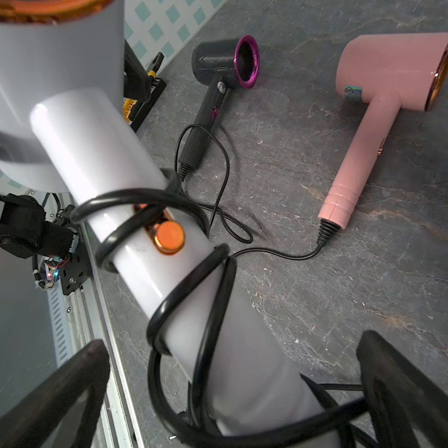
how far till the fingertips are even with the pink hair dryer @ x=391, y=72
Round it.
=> 0.27 m
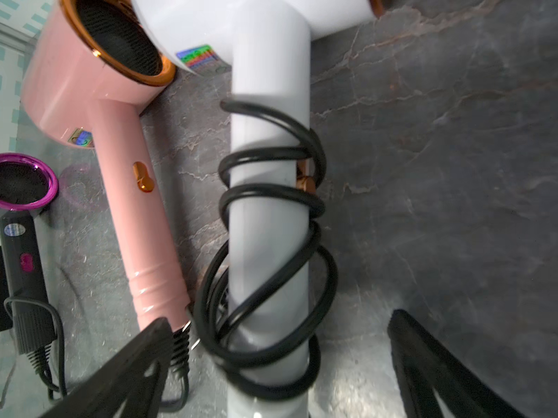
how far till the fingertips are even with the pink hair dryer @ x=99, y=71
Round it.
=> 0.11 m
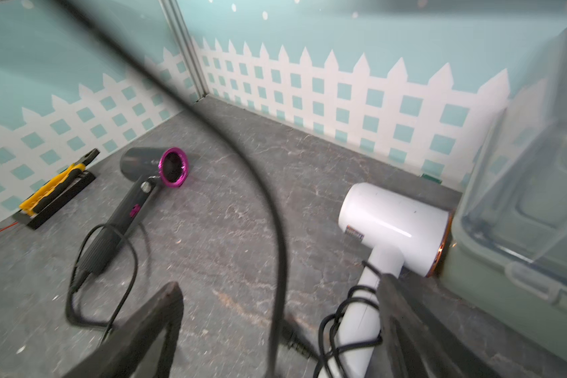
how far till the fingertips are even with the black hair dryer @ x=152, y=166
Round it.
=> 0.31 m
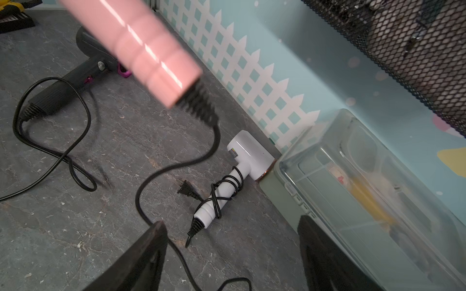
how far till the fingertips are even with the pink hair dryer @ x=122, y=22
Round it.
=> 0.04 m
